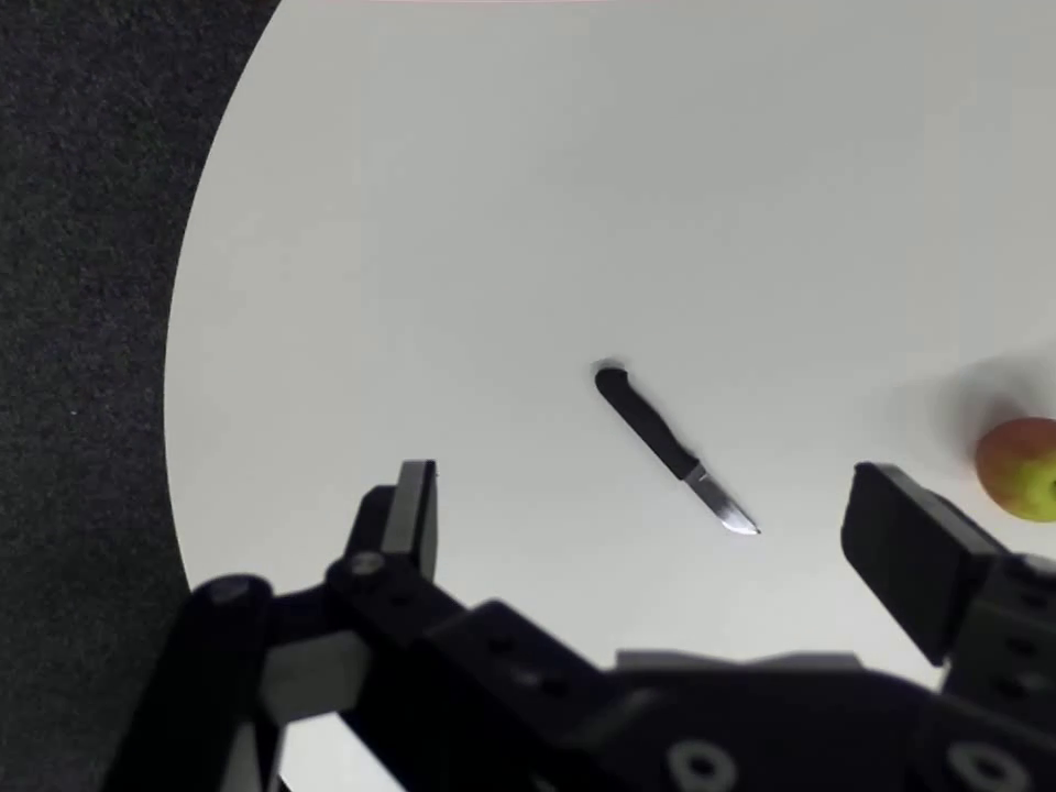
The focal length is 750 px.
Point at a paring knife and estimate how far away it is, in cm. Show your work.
Pixel: (636, 410)
Endpoints: (601, 367), (741, 533)
Size in the image = √((741 − 601)² + (533 − 367)²) = 217 px
Physical size ≈ 16.8 cm
Distance from the camera = focal length × physical size ÷ size in the image = 750 × 16.8 ÷ 217 = 58.1 cm
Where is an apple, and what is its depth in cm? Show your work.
Pixel: (1042, 469)
Endpoints: (1041, 417), (1041, 521)
Size in the image = 521 − 417 = 104 px
Physical size ≈ 6.7 cm
Distance from the camera = focal length × physical size ÷ size in the image = 750 × 6.7 ÷ 104 = 48.3 cm
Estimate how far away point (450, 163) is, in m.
0.514
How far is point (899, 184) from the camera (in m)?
0.486
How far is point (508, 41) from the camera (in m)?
0.487
